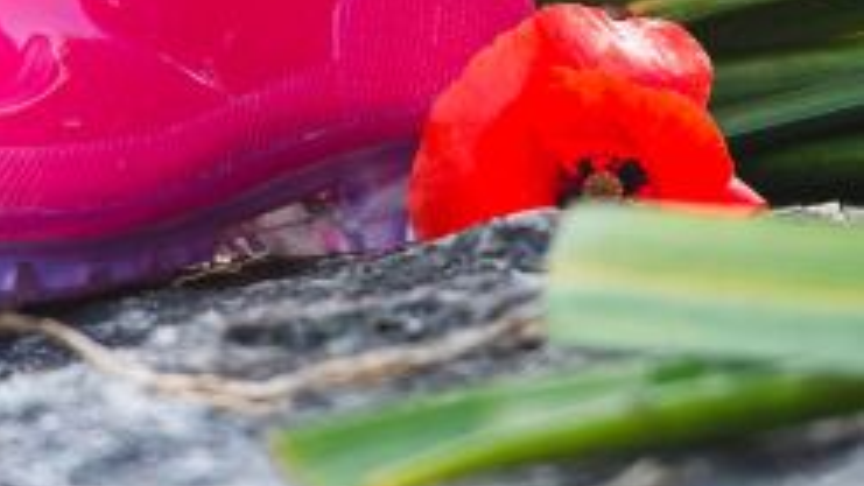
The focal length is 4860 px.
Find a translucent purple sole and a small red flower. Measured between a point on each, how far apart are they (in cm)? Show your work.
Translucent purple sole: at (50, 263), depth ≈ 99.8 cm
Small red flower: at (571, 124), depth ≈ 98.1 cm
Difference in the image plane ≈ 10.9 cm
Depth difference = 99.8 - 98.1 = 1.7 cm
Distance = √(difference in the image plane² + depth difference²) = √(10.9² + 1.7²) = 11.0 cm
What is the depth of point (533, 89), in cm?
98.0
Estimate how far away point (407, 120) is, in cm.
102.6
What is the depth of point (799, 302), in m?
0.824
